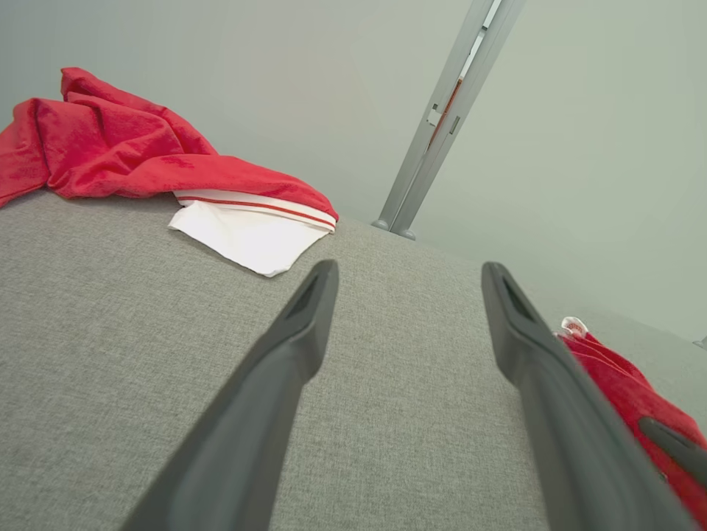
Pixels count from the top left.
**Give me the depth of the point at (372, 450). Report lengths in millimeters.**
218

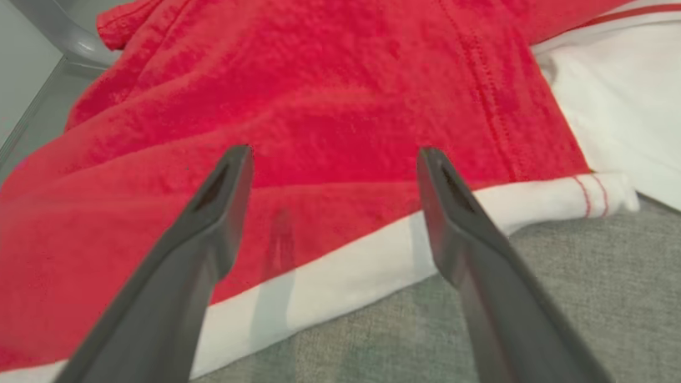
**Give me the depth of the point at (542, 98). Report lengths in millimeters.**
155

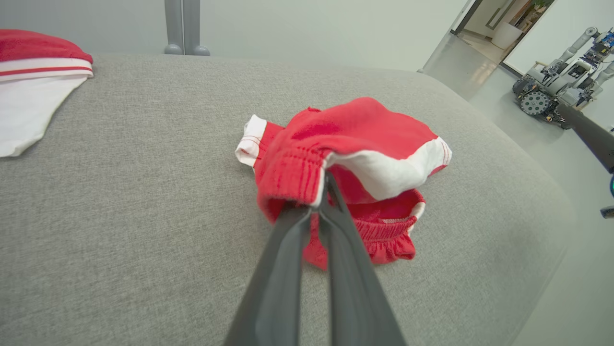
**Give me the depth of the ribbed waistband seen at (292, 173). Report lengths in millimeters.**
87

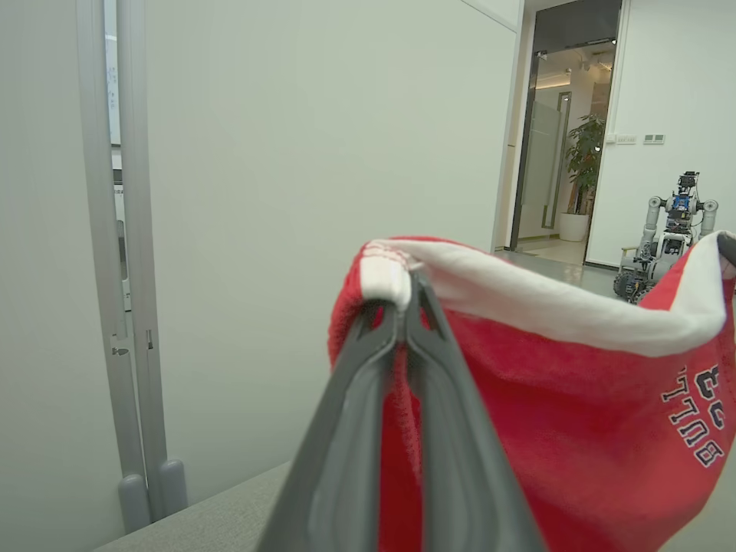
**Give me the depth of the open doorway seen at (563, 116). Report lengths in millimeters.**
4431

